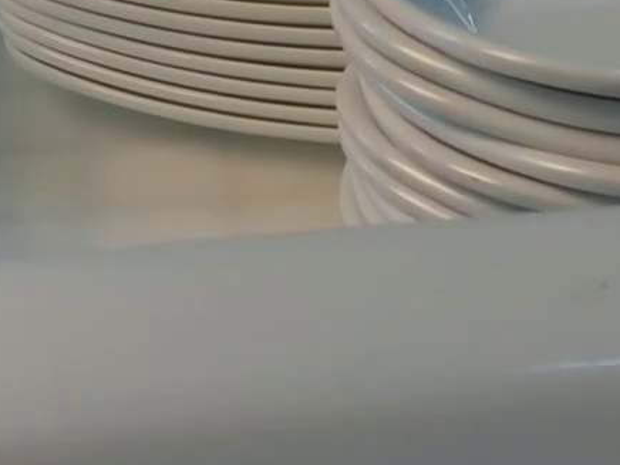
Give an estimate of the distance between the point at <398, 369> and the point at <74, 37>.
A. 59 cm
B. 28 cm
B
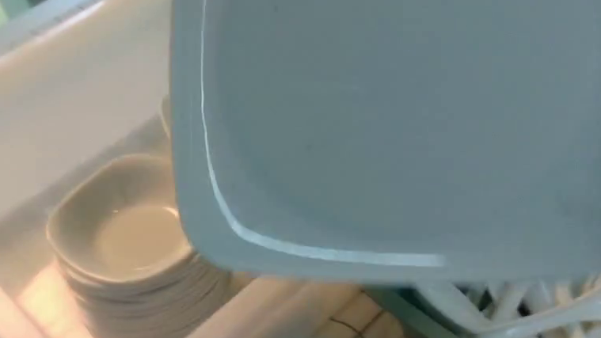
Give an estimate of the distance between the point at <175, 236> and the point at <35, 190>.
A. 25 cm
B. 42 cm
A
